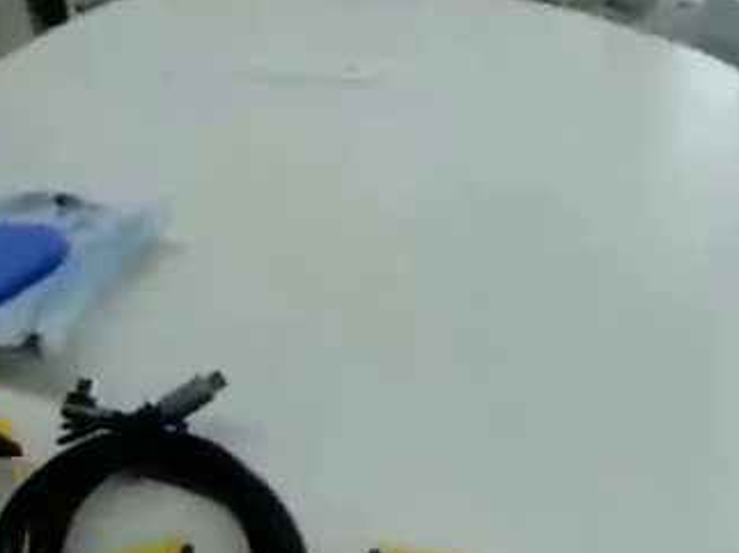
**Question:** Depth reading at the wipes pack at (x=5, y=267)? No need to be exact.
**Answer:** 21 centimeters.

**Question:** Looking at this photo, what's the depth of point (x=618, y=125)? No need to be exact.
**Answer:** 38 centimeters.

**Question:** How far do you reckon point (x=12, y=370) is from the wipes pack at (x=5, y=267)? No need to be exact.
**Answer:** 7 centimeters.

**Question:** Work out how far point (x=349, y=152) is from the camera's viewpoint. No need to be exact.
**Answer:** 31 centimeters.

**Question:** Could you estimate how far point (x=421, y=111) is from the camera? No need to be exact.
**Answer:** 36 centimeters.

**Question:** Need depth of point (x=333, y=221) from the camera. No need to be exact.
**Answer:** 25 centimeters.

